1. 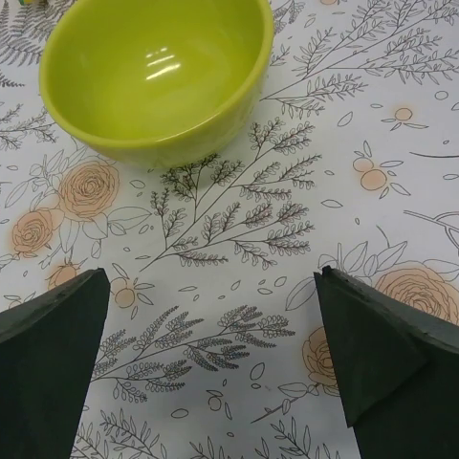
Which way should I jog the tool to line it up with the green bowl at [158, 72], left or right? left
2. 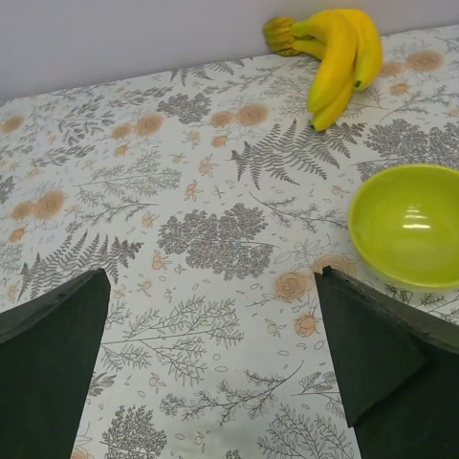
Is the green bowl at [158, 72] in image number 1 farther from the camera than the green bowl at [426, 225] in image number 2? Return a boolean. false
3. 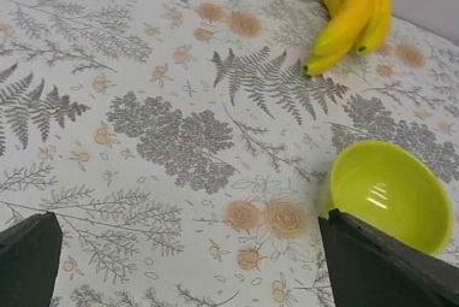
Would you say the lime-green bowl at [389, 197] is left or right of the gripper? right
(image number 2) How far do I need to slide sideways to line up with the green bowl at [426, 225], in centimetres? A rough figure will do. right: 18
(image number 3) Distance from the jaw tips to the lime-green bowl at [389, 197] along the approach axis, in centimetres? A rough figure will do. 17
